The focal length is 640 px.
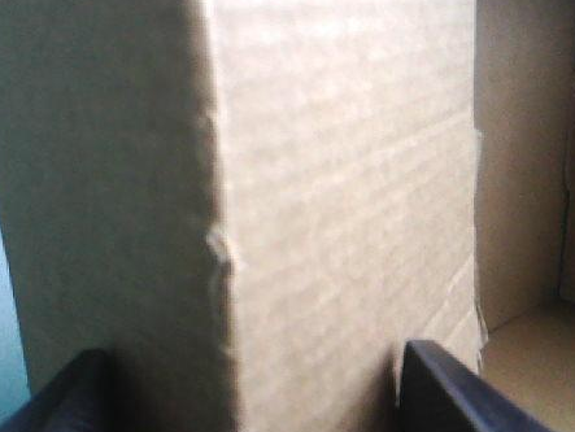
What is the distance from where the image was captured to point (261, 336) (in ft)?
0.285

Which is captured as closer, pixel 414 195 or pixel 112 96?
pixel 112 96

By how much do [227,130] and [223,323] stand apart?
0.082 feet

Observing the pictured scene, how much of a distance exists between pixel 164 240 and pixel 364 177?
0.128 feet

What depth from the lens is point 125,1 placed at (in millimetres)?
82

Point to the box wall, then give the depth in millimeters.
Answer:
(338,175), 102 millimeters

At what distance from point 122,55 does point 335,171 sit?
36 mm

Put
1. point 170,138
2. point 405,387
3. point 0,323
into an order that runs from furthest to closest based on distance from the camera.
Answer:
point 0,323, point 405,387, point 170,138

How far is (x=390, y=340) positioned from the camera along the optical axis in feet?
0.410

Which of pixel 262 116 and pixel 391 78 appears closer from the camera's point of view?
pixel 262 116

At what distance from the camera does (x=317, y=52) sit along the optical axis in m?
0.094

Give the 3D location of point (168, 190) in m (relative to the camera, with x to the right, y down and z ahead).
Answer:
(-0.016, -0.003, 0.084)

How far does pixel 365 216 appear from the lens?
0.366 feet

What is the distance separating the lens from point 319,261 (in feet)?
0.324

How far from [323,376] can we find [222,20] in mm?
57

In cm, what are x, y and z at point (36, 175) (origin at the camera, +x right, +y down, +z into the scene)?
(-4.7, -0.8, 11.8)

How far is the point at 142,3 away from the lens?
3.13 inches

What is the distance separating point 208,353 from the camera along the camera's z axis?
86 millimetres
